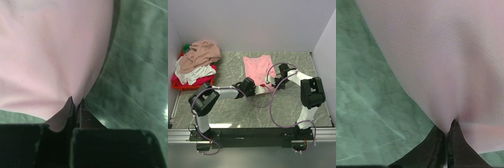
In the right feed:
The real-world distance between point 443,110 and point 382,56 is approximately 50 millimetres.
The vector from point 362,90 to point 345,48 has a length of 27 millimetres.
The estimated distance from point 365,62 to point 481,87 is 71 millimetres.
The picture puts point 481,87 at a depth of 134 millimetres.
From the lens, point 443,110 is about 142 millimetres away.
